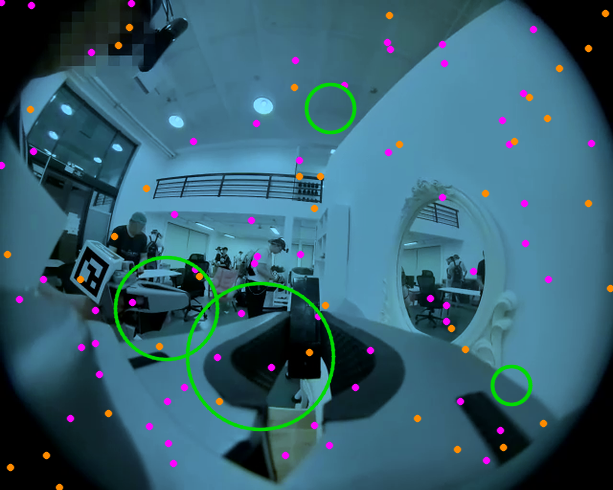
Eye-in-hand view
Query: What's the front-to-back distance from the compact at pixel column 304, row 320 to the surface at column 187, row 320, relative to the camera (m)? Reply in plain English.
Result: 1.77 m behind.
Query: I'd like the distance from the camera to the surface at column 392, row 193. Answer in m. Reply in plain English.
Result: About 0.77 m.
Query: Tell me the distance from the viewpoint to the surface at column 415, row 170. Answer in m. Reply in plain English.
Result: I'd estimate 0.57 m.
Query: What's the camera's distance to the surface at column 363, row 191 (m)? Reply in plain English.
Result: That's 1.23 m.
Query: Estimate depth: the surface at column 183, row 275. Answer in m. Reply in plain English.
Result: 2.34 m, roughly.
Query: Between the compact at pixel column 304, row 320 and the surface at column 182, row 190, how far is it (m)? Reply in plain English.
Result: Straight line: 5.82 m.
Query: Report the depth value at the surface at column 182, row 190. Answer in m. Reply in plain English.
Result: Its depth is about 3.82 m.
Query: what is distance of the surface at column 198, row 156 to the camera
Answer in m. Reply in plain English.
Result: It's 4.03 m away.
